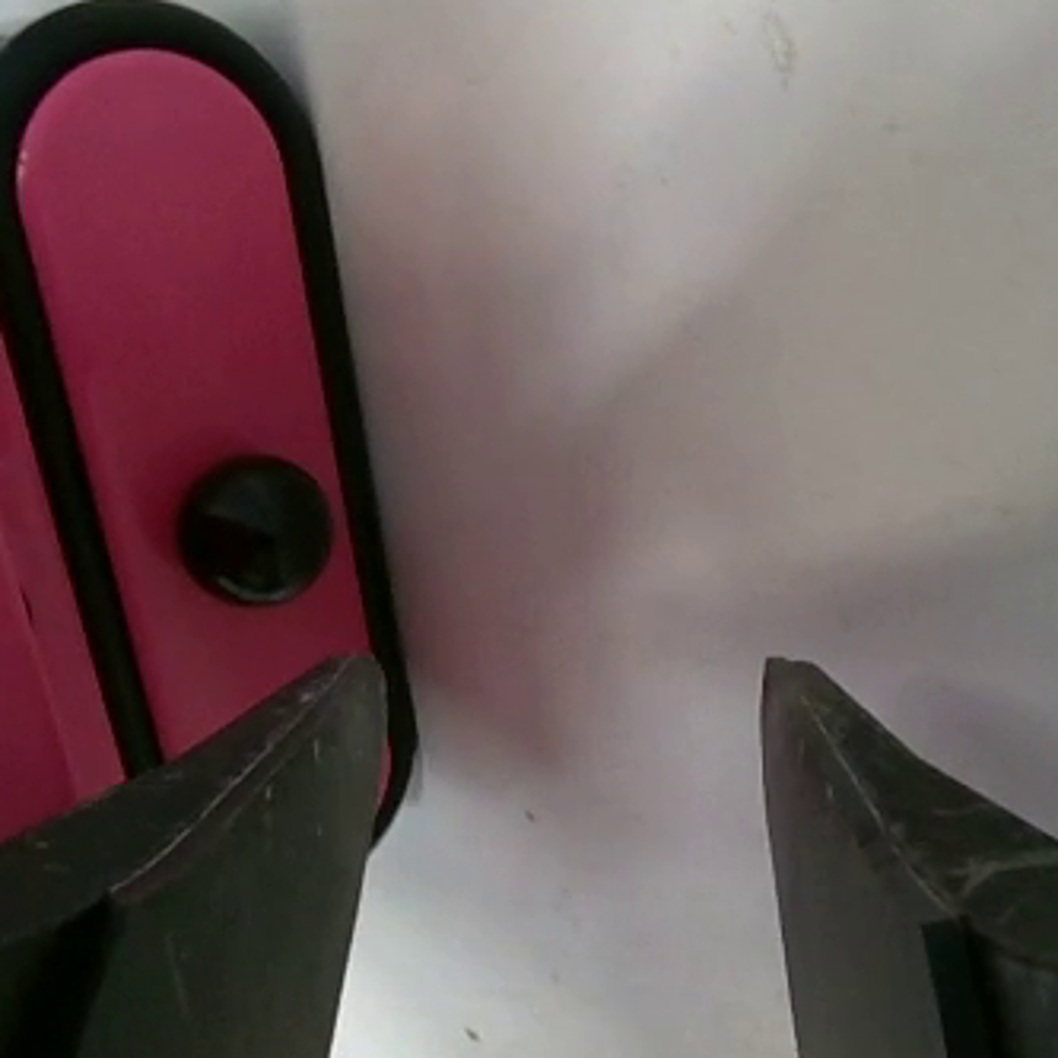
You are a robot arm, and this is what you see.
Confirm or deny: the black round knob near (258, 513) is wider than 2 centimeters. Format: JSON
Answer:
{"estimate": true}
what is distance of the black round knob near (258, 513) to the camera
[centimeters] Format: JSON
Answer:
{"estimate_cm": 25.0}
